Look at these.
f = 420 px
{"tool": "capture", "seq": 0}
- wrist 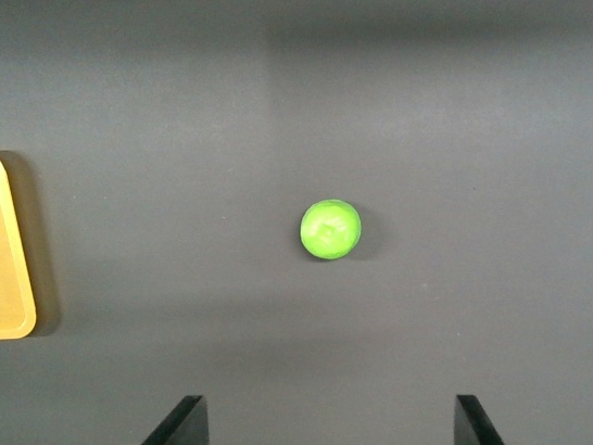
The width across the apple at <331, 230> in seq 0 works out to 7.7 centimeters.
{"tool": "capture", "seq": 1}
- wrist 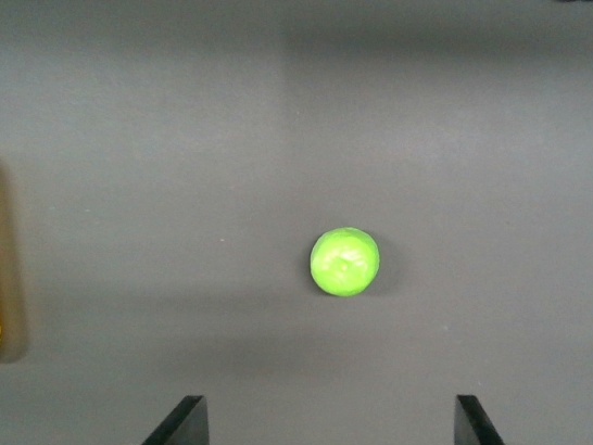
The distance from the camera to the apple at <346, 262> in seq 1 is 44.1 centimeters.
